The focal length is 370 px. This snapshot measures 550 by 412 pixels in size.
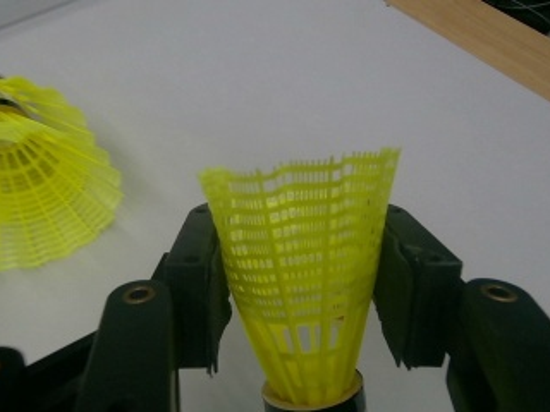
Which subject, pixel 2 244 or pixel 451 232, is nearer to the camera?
pixel 2 244

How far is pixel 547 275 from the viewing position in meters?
0.179

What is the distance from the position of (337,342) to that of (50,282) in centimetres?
13.4

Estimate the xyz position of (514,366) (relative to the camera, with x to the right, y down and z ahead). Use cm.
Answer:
(3.2, 2.2, 5.1)

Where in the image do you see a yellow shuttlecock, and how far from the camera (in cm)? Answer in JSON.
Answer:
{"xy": [301, 292], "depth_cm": 7.4}

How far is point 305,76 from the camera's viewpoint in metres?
0.228

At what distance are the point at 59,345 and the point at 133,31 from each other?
7.46 inches

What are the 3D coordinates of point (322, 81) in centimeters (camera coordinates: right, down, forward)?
(2.8, -7.6, 22.7)

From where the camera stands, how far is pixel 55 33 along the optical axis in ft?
0.744

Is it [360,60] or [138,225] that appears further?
[360,60]

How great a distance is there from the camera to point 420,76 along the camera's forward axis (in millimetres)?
237

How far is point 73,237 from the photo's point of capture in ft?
0.532

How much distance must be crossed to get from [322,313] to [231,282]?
0.068ft

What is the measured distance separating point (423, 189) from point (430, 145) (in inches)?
1.23

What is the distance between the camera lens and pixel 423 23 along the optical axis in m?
0.277

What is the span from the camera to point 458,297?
0.231 ft

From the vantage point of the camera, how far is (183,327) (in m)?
0.071

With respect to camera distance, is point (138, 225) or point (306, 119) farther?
point (306, 119)
